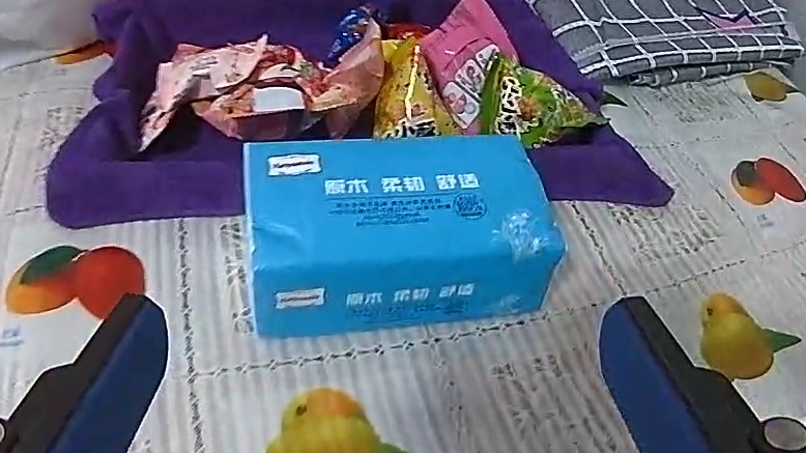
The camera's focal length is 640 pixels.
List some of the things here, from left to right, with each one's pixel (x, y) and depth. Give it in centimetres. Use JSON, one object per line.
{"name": "pink snack bag", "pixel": [194, 73], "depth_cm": 38.7}
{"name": "blue tissue pack", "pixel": [344, 235], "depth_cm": 29.3}
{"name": "yellow snack bag", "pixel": [408, 103], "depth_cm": 39.7}
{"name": "green snack bag", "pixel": [529, 105], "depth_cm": 39.3}

